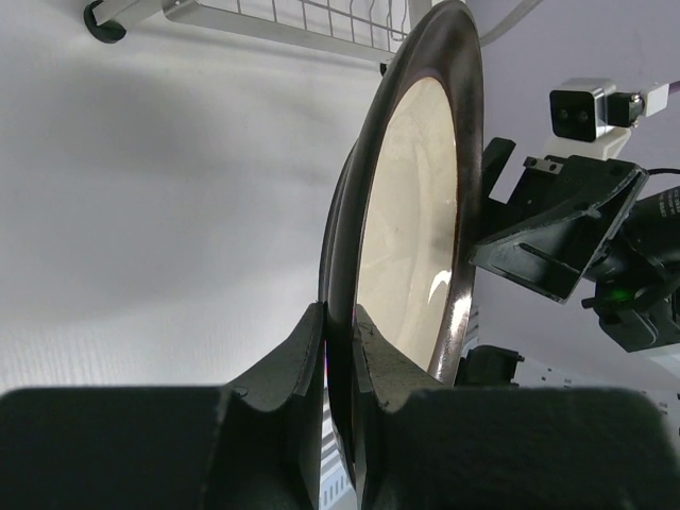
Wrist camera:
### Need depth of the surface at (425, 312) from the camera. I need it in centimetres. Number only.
25.8

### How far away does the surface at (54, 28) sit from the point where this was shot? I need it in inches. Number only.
9.5

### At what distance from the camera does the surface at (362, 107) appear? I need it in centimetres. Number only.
51.5

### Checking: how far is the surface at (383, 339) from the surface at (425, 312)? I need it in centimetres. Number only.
16.0

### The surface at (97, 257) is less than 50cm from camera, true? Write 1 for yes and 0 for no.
1

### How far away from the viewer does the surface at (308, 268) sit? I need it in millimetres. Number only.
441

